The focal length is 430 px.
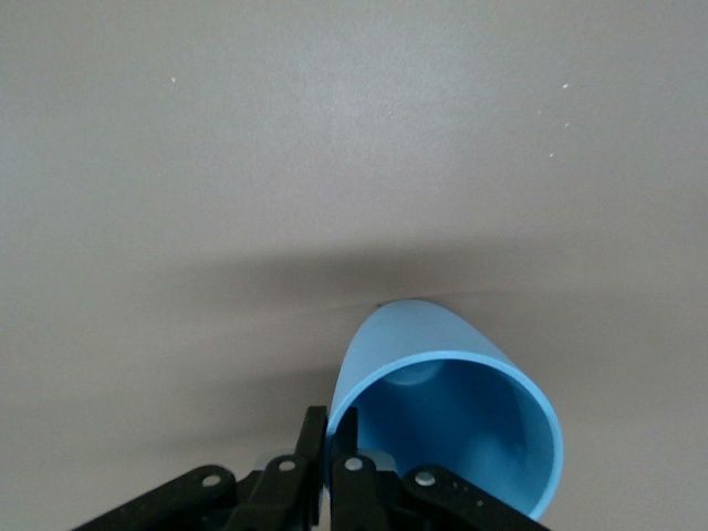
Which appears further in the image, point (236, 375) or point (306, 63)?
point (236, 375)

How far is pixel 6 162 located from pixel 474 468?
0.875 ft

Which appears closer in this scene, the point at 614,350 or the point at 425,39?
the point at 425,39

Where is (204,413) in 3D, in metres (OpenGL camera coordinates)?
(-0.088, -0.082, -0.245)

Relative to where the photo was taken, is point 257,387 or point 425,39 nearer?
point 425,39

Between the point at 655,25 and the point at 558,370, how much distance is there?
0.174 meters

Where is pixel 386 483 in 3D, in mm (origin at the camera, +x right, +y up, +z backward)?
(8, -58, -116)

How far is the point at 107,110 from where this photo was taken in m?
0.208

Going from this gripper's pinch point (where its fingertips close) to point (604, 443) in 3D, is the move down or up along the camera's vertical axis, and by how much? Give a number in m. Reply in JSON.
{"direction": "down", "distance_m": 0.038}

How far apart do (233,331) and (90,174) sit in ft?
0.354

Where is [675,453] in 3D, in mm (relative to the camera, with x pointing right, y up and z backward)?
(184, -106, -246)

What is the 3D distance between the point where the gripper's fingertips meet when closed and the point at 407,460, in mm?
49

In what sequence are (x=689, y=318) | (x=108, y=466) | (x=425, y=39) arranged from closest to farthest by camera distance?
1. (x=425, y=39)
2. (x=689, y=318)
3. (x=108, y=466)

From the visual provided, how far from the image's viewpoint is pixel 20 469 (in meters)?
0.253

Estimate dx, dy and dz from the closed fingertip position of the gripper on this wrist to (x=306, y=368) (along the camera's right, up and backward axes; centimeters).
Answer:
(-1.8, 0.7, -7.4)

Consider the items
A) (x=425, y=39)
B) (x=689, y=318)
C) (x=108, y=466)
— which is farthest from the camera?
(x=108, y=466)

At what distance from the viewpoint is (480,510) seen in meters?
0.096

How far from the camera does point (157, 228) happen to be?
22.1 cm

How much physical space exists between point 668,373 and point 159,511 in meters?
0.257

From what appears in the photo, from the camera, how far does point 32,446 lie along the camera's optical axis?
9.83 inches

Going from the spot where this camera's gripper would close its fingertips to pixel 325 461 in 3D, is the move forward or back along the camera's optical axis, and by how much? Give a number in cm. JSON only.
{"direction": "back", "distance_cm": 2.8}

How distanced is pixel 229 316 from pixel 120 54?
0.138 metres

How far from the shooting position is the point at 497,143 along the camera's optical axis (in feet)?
0.688

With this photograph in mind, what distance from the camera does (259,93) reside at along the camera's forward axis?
206 millimetres

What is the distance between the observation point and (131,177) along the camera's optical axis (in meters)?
0.215

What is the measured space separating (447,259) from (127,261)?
0.552ft

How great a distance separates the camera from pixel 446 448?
0.642 feet
